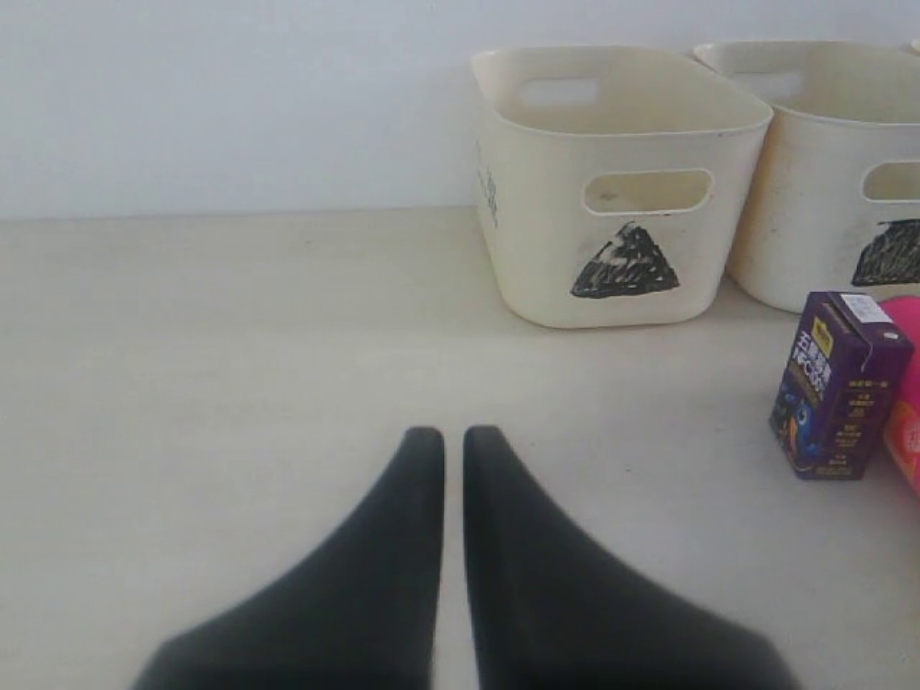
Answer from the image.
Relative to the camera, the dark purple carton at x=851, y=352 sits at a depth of 13 in.
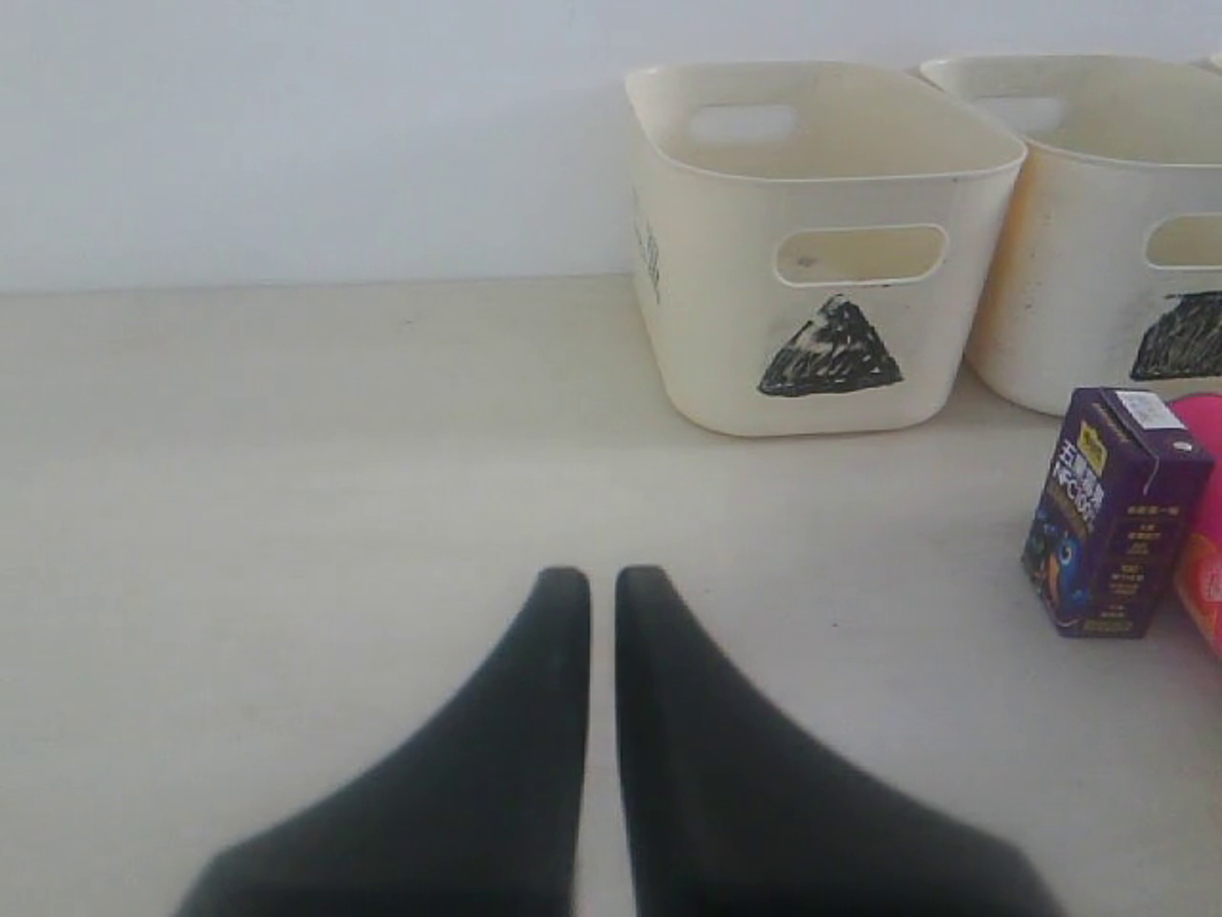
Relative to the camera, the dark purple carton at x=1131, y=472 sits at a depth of 13 in.
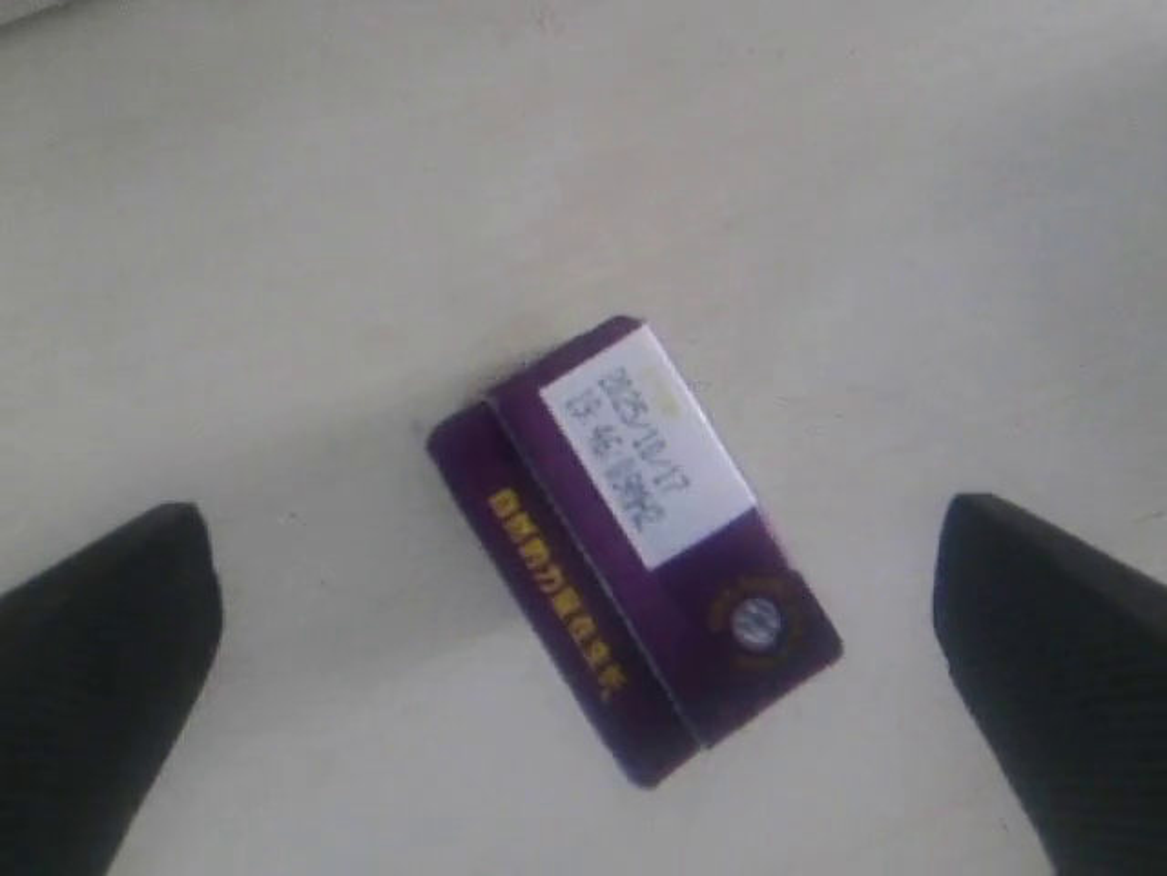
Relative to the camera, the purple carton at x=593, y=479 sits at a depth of 4 in.
